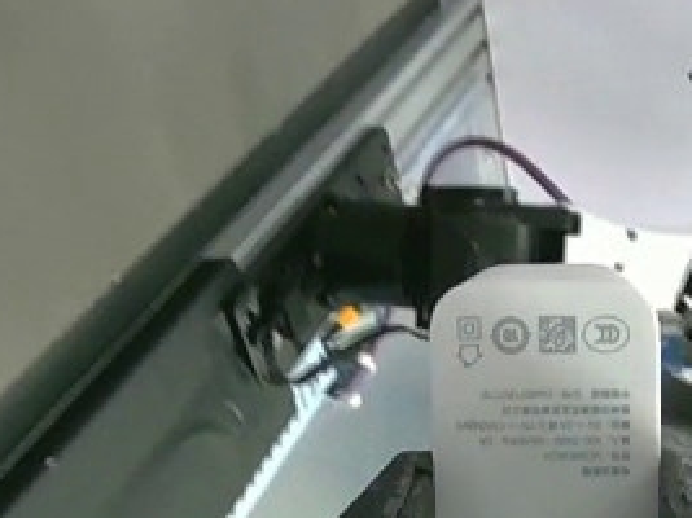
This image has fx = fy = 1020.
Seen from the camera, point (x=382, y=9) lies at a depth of 69.4 cm.
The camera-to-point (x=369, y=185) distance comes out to 67.2 cm.
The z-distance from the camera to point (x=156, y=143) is 49.6 cm.
